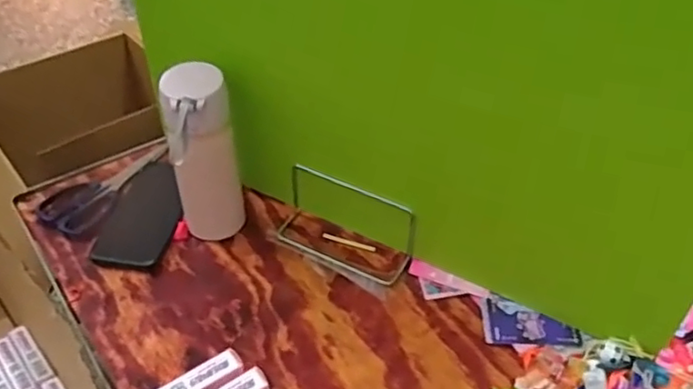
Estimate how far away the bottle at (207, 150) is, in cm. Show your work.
Opposite edges: (189, 61), (216, 240)
True size across the line of sight ≈ 18.9 cm
Size in pixels = √((216 - 189)² + (240 - 61)²) = 181 px
Focal length ≈ 630 px
Distance = focal length · true size / size in pixels = 630 · 18.9 / 181 = 65.8 cm
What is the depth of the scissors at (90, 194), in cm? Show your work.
Opposite edges: (36, 210), (167, 151)
True size across the line of sight ≈ 17.9 cm
Size in pixels = √((167 - 36)² + (210 - 151)²) = 144 px
Distance = focal length · true size / size in pixels = 630 · 17.9 / 144 = 78.3 cm
